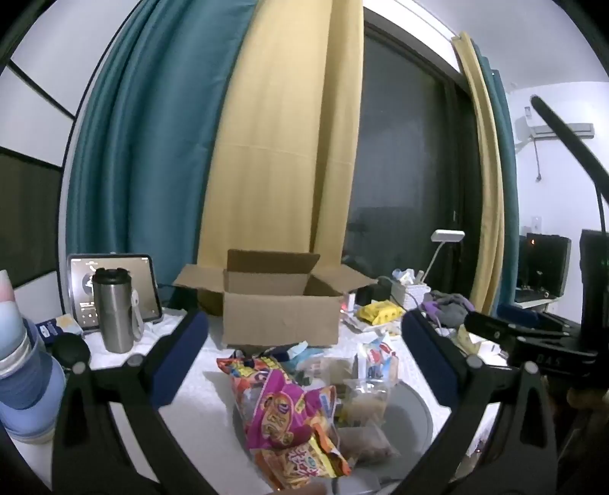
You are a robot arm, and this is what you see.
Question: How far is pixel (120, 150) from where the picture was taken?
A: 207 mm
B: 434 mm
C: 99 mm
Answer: B: 434 mm

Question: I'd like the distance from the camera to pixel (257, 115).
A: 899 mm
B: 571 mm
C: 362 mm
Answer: B: 571 mm

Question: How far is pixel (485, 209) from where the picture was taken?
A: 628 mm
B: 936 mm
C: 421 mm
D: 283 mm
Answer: B: 936 mm

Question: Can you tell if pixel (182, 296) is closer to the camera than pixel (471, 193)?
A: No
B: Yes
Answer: B: Yes

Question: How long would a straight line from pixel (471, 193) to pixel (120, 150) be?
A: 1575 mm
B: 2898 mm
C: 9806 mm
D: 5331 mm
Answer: A: 1575 mm

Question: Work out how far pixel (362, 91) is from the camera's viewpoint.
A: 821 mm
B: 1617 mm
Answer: A: 821 mm

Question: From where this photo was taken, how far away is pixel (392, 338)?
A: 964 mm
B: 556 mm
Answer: B: 556 mm

